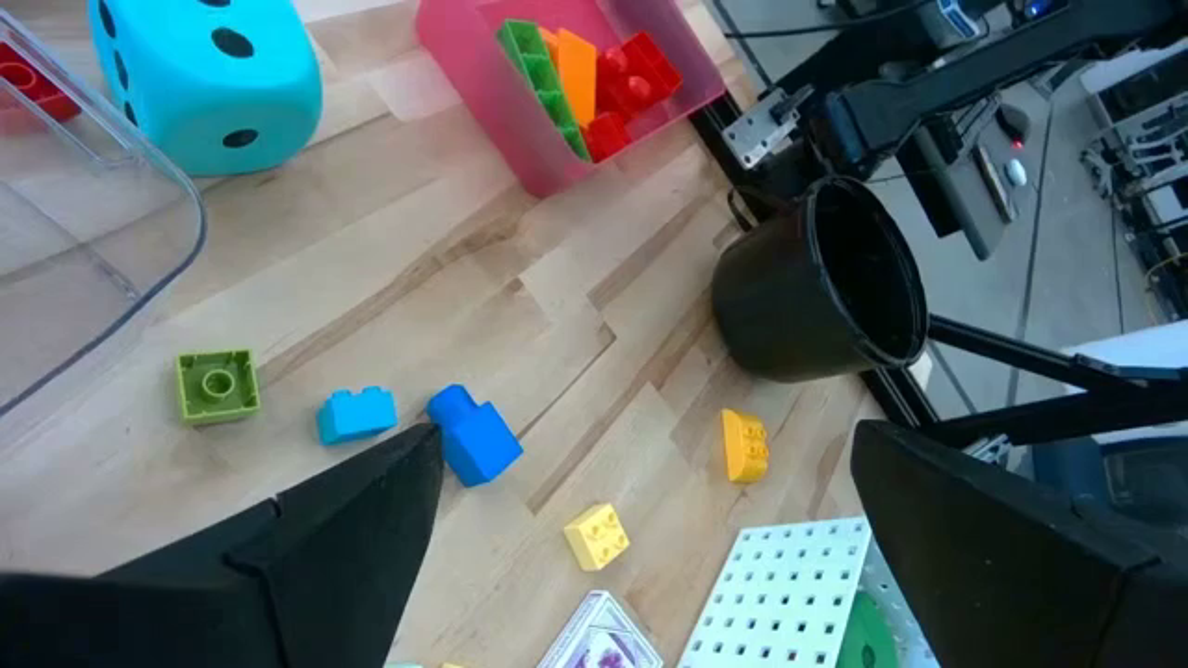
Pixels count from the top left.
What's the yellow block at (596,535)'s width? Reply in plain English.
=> The yellow block at (596,535) is roughly 0.036 meters across.
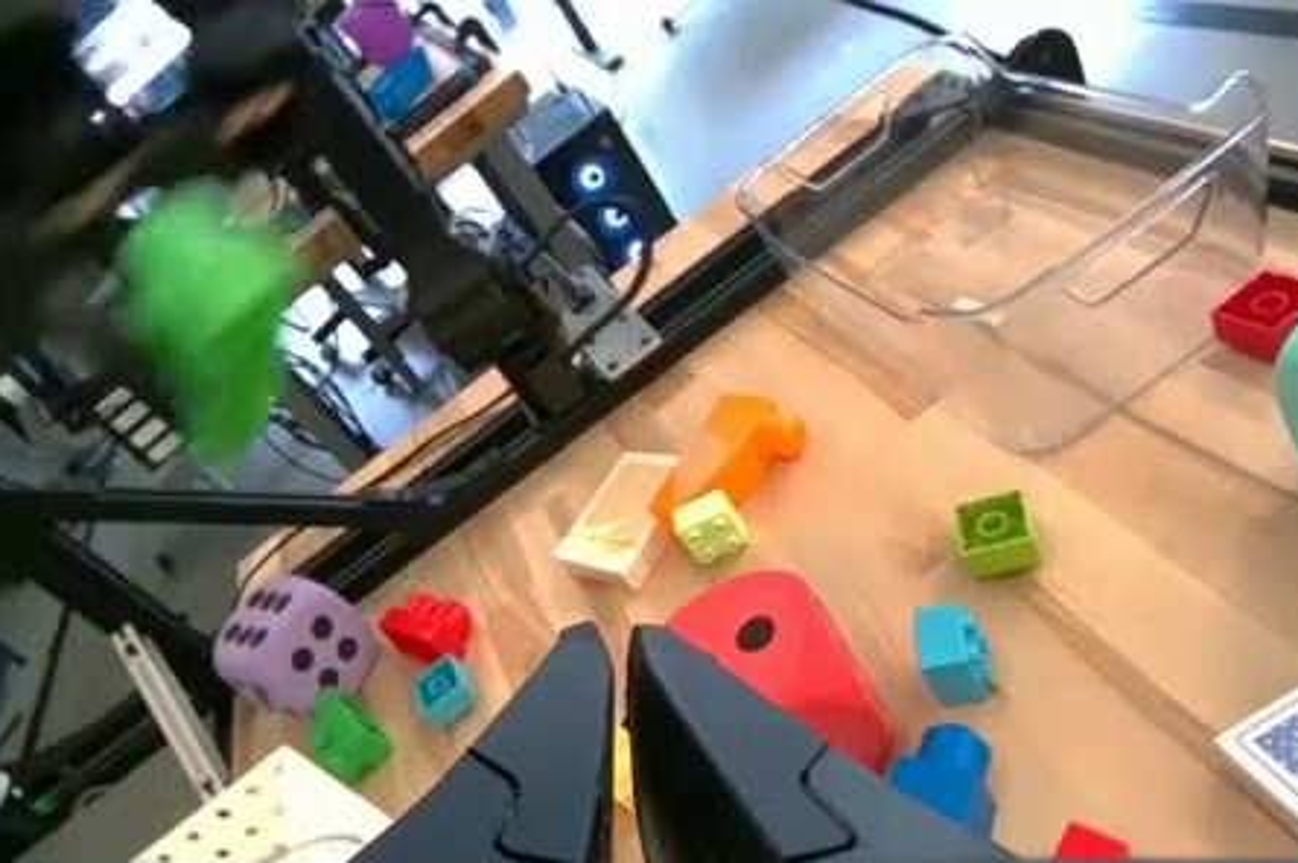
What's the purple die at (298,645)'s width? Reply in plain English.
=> The purple die at (298,645) is roughly 0.103 meters across.
